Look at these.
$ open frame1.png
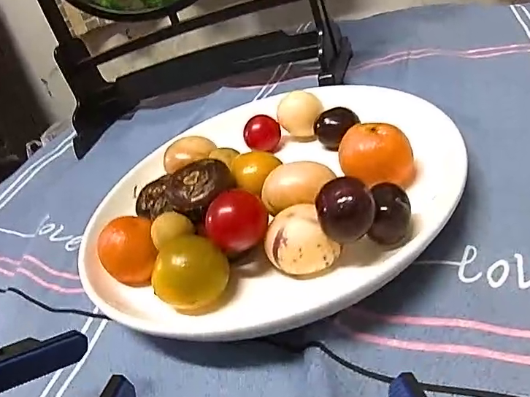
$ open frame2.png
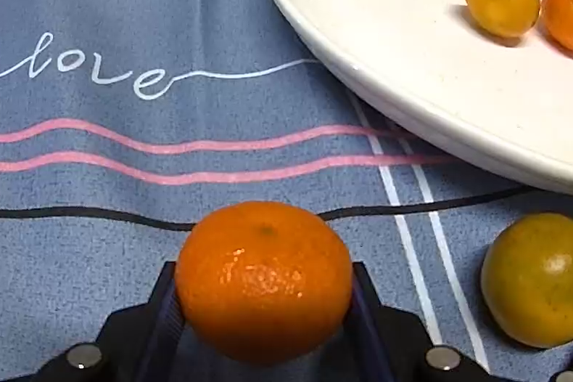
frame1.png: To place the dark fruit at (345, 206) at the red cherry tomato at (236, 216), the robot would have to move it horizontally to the left in the image.
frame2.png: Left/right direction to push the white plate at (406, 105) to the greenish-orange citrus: right.
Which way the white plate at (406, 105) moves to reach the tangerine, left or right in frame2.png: left.
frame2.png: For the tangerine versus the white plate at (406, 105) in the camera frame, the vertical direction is down.
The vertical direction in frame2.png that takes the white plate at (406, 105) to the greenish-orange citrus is down.
